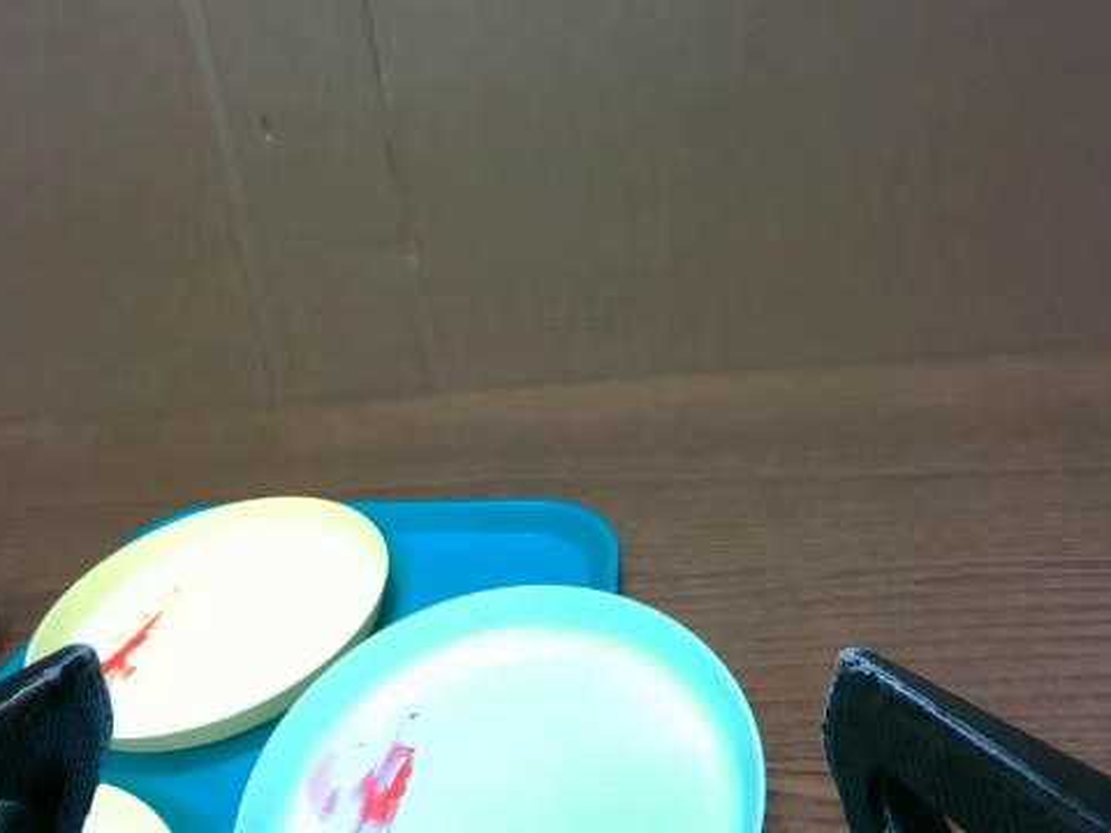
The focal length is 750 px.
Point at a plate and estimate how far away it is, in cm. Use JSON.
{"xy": [540, 713], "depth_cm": 30.4}
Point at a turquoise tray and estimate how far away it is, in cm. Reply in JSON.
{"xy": [466, 544], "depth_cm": 42.9}
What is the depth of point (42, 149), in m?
0.63
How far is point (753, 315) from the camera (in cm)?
57.9
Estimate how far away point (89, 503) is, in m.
0.56
